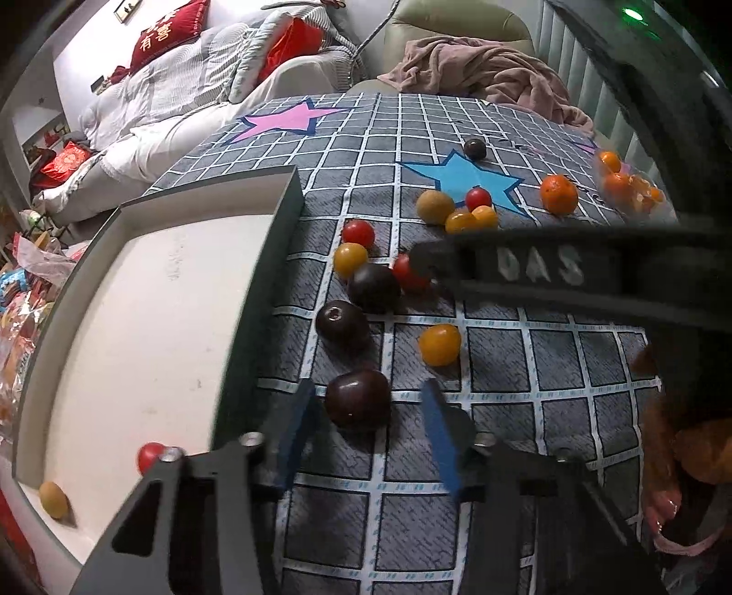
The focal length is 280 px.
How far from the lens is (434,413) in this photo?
98mm

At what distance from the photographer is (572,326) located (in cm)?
14.4

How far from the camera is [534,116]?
15.88 inches

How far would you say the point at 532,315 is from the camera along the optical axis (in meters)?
0.15

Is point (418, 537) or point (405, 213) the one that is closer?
point (418, 537)

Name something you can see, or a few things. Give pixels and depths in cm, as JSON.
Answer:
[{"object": "dark plum", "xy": [358, 399], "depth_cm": 10.7}, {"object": "red tomato", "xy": [149, 456], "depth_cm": 8.5}, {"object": "box", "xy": [256, 293], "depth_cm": 12.9}]

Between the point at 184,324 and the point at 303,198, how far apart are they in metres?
0.13

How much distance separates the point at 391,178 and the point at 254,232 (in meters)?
0.13

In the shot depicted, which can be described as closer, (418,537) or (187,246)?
(418,537)

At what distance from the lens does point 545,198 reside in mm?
202

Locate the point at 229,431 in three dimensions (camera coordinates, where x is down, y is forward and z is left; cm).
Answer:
(4.7, 9.6, 5.6)

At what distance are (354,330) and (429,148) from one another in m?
0.26

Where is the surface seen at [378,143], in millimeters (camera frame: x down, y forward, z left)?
(-193, 281, -11)

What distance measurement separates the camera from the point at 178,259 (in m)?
0.18

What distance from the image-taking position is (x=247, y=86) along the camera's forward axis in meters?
0.77

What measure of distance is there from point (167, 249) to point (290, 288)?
13.1 cm

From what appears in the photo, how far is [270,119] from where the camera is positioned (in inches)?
14.81

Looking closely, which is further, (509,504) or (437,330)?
(437,330)
